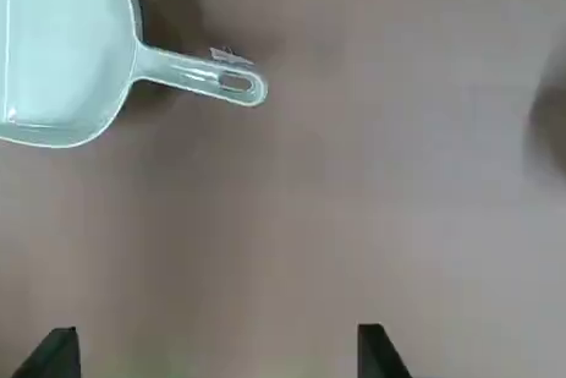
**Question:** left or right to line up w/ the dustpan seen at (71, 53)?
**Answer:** left

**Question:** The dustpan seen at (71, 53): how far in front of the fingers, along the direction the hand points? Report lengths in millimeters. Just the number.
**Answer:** 357

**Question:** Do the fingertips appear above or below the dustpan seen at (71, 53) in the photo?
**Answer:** below

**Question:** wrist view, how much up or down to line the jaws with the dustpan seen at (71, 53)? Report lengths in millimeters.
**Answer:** 129 up

